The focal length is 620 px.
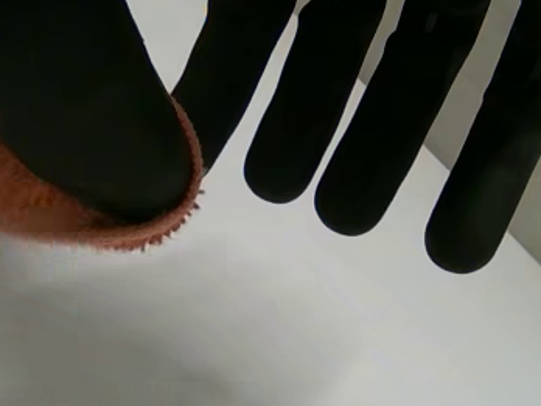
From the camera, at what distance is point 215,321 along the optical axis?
0.257m

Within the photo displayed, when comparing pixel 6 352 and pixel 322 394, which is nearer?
pixel 6 352

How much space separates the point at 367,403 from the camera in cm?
28.2

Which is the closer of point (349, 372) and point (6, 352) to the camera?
point (6, 352)

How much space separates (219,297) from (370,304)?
0.369 feet

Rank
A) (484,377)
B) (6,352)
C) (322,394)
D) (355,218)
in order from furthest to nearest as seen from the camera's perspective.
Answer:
1. (484,377)
2. (322,394)
3. (6,352)
4. (355,218)

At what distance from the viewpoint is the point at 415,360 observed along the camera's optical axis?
0.337 metres

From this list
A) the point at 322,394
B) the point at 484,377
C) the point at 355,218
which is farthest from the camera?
the point at 484,377

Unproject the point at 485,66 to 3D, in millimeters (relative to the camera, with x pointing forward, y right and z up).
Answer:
(648, 224, 142)

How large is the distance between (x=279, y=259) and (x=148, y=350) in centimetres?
10.9

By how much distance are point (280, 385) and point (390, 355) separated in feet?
0.299

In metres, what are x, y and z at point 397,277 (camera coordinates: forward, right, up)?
(0.394, 0.082, -0.048)

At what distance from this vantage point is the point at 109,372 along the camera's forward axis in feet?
0.682

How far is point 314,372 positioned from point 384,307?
9.6cm

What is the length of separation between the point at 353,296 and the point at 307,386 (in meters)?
0.089

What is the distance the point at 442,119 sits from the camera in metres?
0.676

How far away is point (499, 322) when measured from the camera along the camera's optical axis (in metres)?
0.456

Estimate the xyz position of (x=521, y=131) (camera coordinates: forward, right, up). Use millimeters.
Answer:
(121, 49, 14)

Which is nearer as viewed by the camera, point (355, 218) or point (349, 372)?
point (355, 218)

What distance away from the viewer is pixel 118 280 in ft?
0.790

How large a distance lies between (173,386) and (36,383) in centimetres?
5.0

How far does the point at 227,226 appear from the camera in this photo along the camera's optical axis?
31.2cm

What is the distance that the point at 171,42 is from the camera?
1.485 feet
